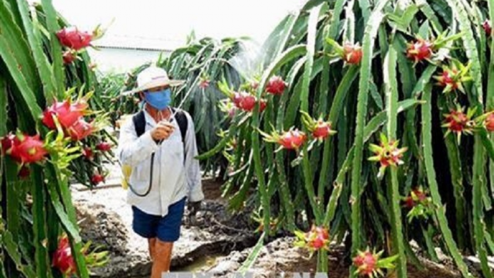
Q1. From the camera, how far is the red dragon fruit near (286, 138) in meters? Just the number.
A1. 4.03

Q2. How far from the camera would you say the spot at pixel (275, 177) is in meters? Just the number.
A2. 4.41

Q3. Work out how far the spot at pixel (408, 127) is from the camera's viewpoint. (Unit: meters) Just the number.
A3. 4.05

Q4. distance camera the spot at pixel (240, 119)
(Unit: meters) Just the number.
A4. 4.66

